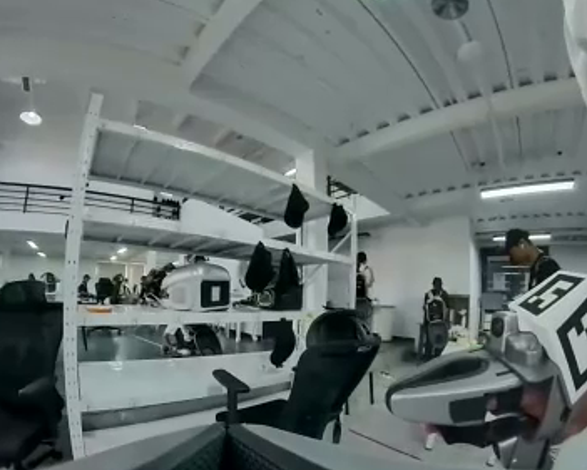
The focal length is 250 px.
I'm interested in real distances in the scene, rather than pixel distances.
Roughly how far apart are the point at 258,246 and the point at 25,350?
4.475 feet

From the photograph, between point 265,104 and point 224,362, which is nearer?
point 224,362

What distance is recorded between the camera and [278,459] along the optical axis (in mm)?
61

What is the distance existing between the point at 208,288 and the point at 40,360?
3.163 ft

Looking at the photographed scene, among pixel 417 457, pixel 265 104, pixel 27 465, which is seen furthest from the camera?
pixel 265 104

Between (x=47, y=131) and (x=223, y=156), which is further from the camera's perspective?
(x=47, y=131)

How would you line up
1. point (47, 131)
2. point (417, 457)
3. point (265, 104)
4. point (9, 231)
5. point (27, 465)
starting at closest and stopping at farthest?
point (27, 465) → point (417, 457) → point (265, 104) → point (9, 231) → point (47, 131)

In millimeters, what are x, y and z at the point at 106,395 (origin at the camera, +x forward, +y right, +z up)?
(692, -747, -638)

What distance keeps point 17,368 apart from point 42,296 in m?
0.41

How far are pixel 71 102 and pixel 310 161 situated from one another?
5.04 metres

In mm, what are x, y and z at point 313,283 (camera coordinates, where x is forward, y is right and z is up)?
(2394, 197, -446)

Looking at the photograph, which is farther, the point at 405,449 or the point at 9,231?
the point at 9,231

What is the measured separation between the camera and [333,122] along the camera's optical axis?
2.74 metres

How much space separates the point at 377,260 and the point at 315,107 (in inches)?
164.45

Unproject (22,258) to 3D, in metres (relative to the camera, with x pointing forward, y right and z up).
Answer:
(4.080, -6.682, -0.121)

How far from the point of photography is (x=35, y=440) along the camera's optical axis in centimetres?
42.7

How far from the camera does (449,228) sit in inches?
202.35

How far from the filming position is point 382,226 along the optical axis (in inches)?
235.65

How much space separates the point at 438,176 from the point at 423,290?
2456 mm

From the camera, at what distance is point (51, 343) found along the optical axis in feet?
2.55

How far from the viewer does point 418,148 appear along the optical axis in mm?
3176

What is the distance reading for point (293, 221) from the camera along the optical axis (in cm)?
166.0

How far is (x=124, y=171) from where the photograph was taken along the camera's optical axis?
1307mm
